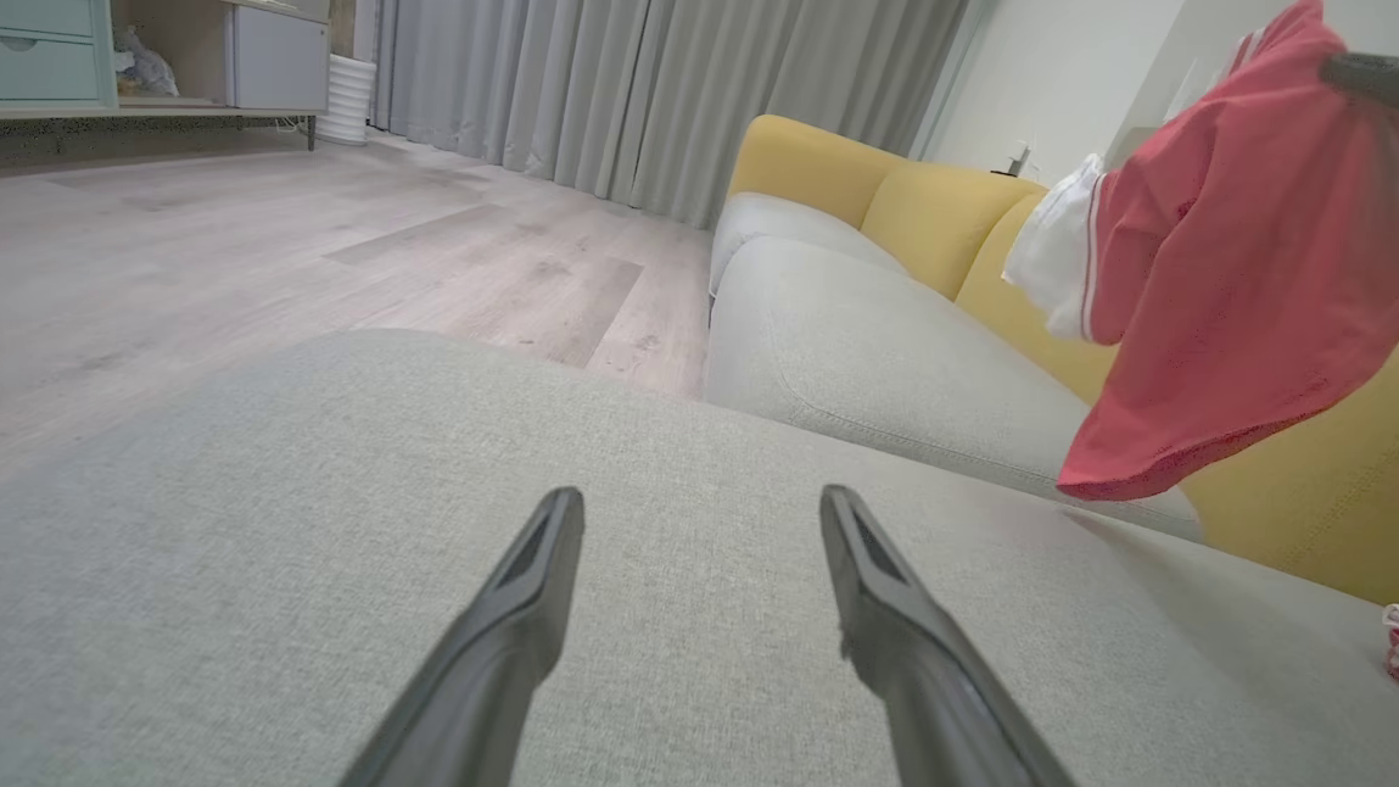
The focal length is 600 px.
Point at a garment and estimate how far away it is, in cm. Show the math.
Pixel: (1227, 257)
Edges: (1130, 158), (1311, 415)
Size in pixels = √((1311 - 1130)² + (415 - 158)²) = 314 px
Real size ≈ 16.9 cm
Depth = focal length × real size / size in pixels = 600 × 16.9 / 314 = 32.3 cm
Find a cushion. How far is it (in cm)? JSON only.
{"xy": [849, 355], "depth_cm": 71.6}
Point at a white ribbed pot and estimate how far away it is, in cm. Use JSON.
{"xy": [351, 81], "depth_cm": 251.1}
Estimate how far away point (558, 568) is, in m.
0.088
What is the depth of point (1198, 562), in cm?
42.7
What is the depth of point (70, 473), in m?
0.232
